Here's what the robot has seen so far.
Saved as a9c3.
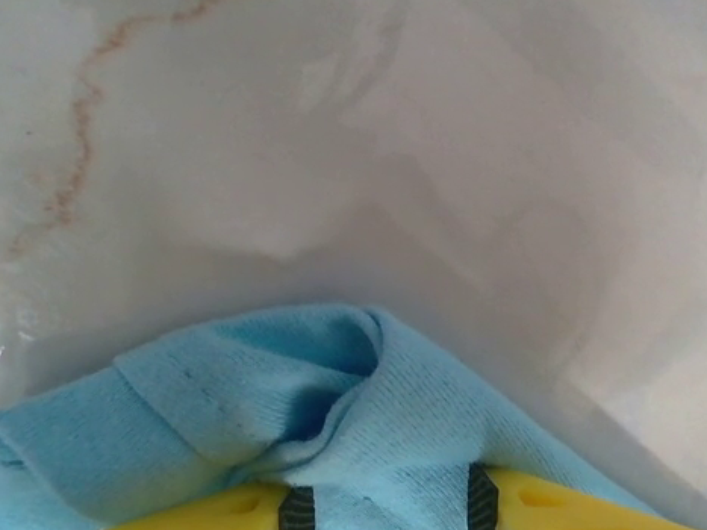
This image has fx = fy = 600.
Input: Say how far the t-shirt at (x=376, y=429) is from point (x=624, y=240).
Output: Around 4 centimeters.
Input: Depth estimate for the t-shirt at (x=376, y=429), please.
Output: Roughly 8 centimeters from the viewpoint.
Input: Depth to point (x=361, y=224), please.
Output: Somewhere near 8 centimeters.
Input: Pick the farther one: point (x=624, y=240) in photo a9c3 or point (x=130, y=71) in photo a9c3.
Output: point (x=624, y=240) in photo a9c3
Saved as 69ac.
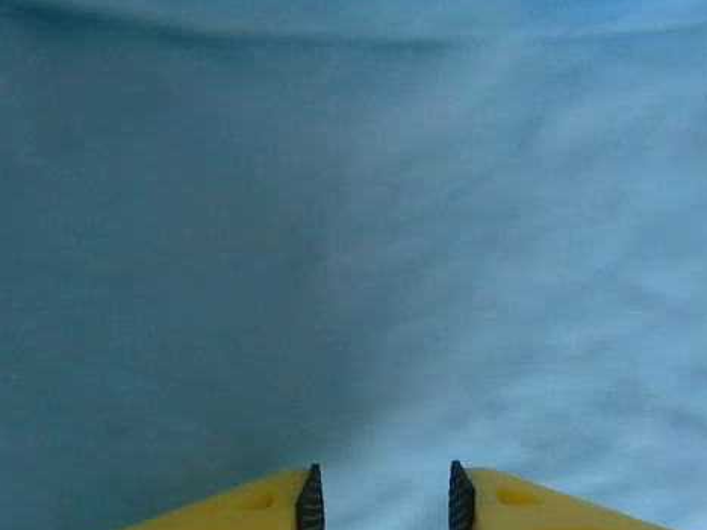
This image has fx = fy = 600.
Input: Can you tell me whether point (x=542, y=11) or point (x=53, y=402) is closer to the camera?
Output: Point (x=53, y=402) is closer.
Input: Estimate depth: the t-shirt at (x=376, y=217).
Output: It's roughly 11 centimeters from the lens.
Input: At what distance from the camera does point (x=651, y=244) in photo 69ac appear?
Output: About 13 centimeters.
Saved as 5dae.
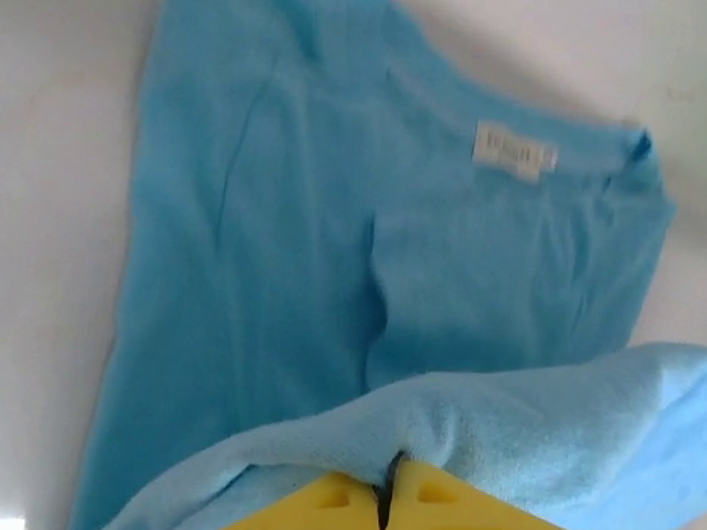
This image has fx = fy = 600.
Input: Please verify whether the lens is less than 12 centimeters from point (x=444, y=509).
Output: yes
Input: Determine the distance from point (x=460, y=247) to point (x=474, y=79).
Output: That's roughly 7 centimeters.
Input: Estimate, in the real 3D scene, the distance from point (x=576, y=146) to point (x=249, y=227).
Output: Estimated: 18 centimeters.
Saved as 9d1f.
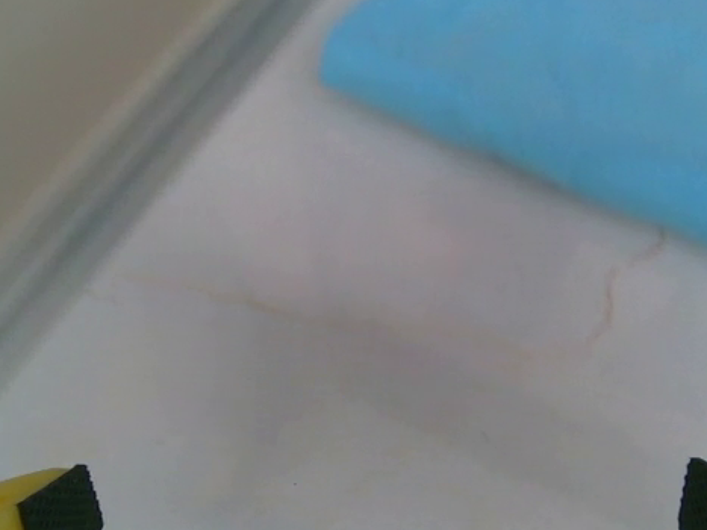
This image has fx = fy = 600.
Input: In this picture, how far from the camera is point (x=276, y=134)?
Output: Maybe 26 centimeters.
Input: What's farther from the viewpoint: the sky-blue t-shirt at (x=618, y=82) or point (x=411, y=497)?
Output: The sky-blue t-shirt at (x=618, y=82), I'd say.
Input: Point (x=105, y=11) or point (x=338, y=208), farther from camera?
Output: Point (x=105, y=11) is farther.
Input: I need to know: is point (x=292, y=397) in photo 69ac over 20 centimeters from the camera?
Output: no
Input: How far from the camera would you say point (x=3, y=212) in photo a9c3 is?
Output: Its depth is about 7 centimeters.
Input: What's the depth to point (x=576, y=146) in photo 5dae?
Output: Looks like 29 centimeters.
